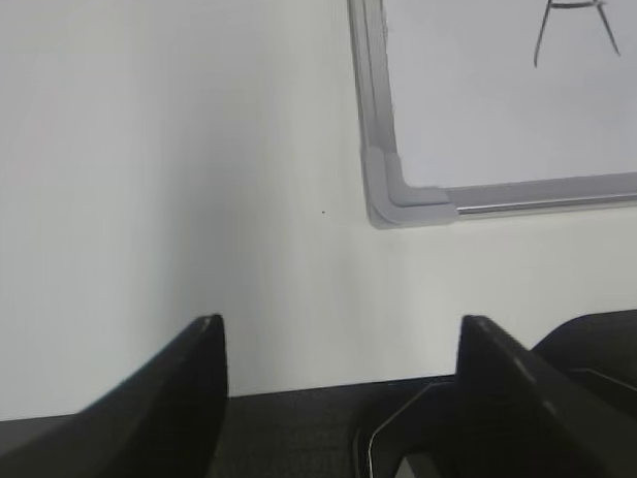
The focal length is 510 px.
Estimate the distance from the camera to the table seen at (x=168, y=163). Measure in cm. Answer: 30.1
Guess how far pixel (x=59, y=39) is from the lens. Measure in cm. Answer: 31.4
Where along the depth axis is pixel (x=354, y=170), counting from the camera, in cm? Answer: 29.8
